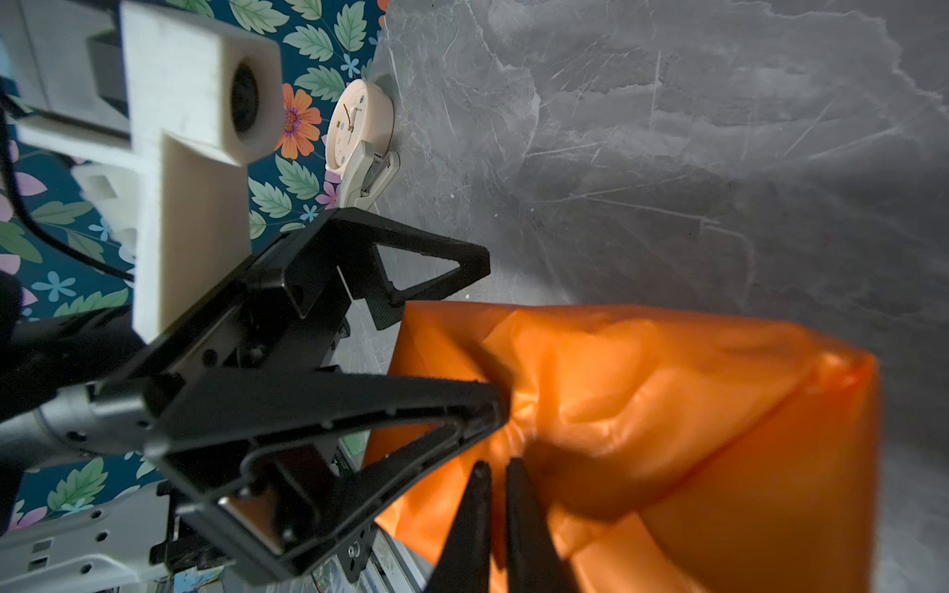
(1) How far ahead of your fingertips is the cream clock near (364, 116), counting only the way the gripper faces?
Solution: roughly 39.6 cm
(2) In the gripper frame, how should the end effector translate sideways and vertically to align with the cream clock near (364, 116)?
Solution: left: 16.1 cm, up: 8.4 cm
